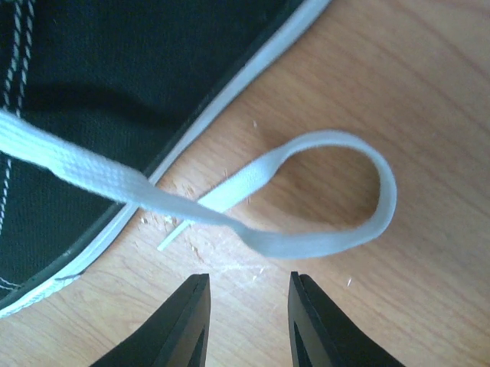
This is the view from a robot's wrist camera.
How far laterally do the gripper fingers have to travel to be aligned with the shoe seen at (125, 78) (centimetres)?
3.5 left
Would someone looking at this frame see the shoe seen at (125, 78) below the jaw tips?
no
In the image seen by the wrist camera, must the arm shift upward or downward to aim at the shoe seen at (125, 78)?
up
